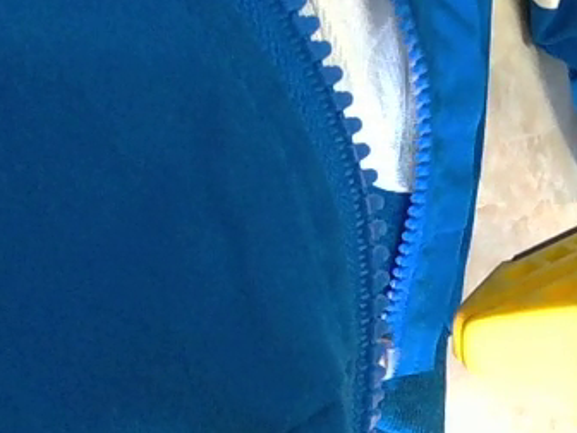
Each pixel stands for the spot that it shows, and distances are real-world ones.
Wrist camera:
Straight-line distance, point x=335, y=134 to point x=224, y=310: 4.0 cm.
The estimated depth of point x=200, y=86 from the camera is 9.0 cm.
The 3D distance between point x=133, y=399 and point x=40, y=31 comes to 4.5 cm.
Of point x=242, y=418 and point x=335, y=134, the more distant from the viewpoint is point x=335, y=134.
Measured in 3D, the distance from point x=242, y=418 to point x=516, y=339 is 10.8 cm.
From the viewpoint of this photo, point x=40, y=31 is 8.2 cm away.
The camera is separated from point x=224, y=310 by 8.8 cm.
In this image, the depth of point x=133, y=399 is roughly 8.2 cm.
